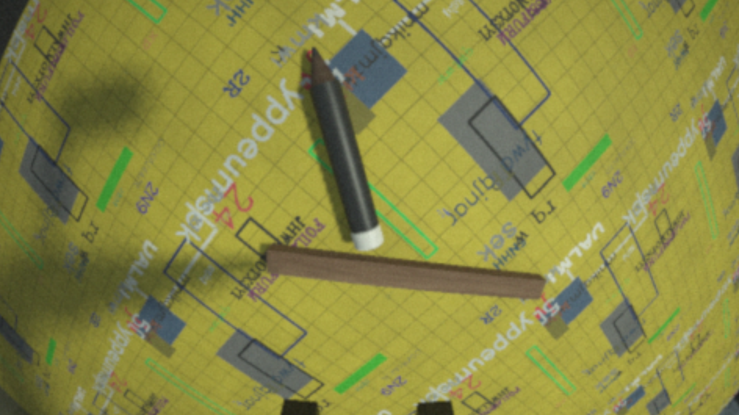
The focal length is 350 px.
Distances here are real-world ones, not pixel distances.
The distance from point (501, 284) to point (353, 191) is 11.8 centimeters.
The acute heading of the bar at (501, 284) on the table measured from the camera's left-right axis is 9°.
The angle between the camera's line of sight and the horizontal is 74°.
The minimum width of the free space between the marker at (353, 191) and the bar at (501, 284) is 0.7 centimeters.
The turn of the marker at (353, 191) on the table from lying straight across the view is 75°.
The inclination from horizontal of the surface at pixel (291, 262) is 1°.
